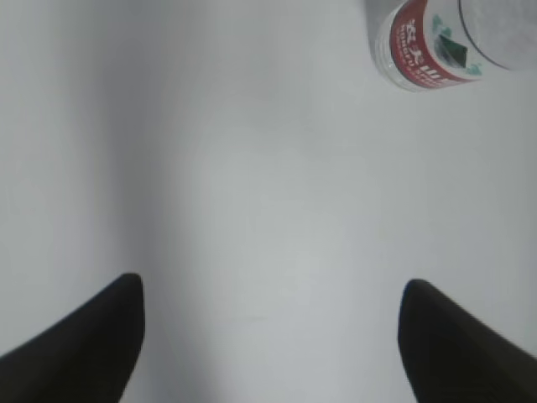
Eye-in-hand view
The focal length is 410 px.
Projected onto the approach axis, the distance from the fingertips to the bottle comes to 14.6 cm.
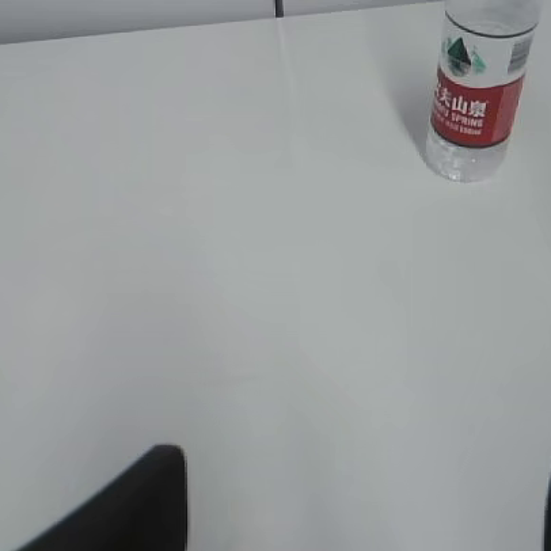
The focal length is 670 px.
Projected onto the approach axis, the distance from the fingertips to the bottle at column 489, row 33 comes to 35.7 cm.
